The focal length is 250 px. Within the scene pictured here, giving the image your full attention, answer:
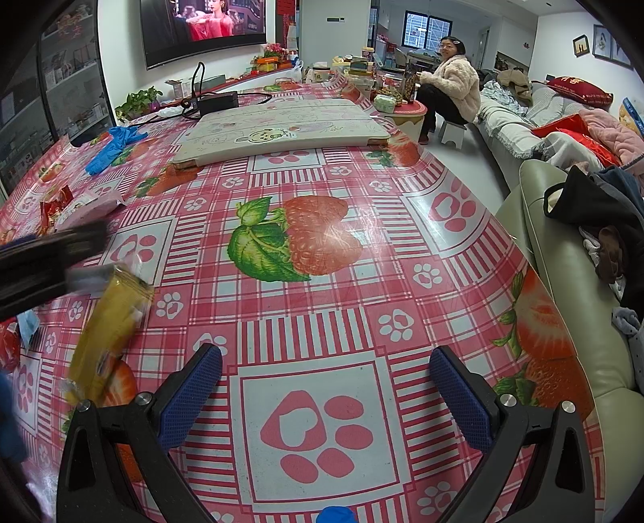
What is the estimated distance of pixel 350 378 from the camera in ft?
0.346

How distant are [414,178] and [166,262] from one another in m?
0.209

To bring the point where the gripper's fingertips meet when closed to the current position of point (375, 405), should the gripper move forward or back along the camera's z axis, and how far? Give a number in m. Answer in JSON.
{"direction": "back", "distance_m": 0.032}

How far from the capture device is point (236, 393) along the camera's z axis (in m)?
0.099

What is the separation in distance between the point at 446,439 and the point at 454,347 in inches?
1.85

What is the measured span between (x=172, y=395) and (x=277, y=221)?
0.126 m

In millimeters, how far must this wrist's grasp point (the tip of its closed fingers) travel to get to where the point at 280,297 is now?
35

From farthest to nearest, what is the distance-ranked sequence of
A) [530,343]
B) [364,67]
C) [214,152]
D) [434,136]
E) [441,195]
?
[434,136], [364,67], [214,152], [441,195], [530,343]

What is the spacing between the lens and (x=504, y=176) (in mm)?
1077

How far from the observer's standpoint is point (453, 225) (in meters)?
0.155

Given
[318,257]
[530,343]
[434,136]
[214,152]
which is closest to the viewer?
[530,343]

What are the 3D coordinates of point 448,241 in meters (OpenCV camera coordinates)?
(0.083, -0.022, 0.151)

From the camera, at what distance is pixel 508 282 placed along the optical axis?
112 millimetres

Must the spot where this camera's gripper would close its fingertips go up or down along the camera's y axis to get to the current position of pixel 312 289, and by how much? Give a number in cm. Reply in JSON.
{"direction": "up", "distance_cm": 2.9}

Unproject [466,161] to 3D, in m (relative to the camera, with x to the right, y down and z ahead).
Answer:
(0.994, -0.797, 1.406)

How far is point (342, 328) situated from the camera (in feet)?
0.394

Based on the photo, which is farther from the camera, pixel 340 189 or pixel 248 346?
pixel 340 189

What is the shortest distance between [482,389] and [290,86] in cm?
59.2

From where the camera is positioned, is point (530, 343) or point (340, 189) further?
point (340, 189)

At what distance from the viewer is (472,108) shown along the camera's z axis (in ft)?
4.016

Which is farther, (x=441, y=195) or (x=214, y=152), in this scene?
(x=214, y=152)

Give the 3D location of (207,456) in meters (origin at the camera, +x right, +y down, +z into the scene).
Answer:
(-0.053, 0.081, 0.080)

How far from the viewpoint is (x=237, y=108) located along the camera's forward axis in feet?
1.032

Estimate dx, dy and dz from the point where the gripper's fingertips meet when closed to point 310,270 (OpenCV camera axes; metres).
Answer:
(-0.009, -0.039, 0.011)

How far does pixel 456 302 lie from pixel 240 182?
0.190 metres

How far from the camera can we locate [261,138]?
0.739 ft

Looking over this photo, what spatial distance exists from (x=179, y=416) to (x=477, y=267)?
0.547ft
